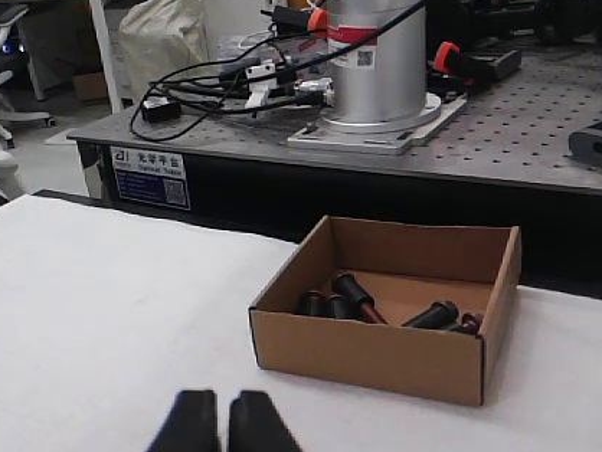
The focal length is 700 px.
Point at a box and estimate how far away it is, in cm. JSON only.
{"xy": [409, 268], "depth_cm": 56.8}
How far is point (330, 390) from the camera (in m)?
0.461
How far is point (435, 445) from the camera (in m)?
0.405
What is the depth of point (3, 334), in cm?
59.1
